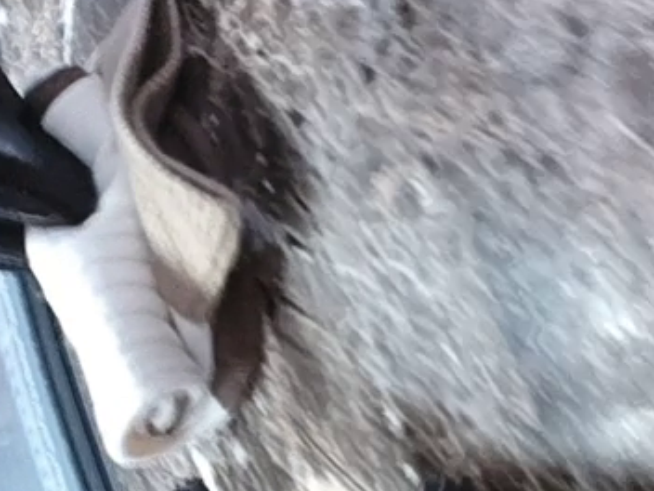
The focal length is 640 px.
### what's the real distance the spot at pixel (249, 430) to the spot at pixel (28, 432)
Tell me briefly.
It comes to 0.225 meters.

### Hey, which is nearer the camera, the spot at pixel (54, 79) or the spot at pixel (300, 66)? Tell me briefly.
The spot at pixel (300, 66) is nearer the lens.

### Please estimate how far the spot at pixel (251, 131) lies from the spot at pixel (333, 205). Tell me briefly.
About 0.024 meters apart.

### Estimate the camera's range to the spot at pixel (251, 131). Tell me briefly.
I'd estimate 0.110 meters.

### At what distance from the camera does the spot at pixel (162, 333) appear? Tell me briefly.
Close to 0.108 meters.

